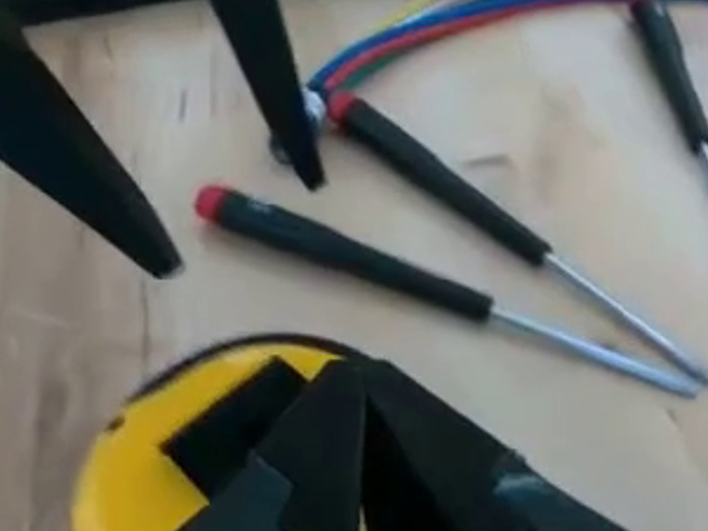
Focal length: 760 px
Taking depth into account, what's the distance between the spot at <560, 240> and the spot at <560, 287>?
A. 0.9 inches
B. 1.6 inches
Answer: A.
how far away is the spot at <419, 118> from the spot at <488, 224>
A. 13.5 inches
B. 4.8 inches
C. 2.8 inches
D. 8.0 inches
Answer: C.
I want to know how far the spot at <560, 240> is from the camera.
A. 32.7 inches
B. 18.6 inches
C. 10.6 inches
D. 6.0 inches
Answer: C.
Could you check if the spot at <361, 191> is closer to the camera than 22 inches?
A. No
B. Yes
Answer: B.
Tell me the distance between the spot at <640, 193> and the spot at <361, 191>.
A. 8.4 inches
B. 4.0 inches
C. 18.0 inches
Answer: B.
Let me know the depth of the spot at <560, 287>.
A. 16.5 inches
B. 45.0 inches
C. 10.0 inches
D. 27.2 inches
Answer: C.
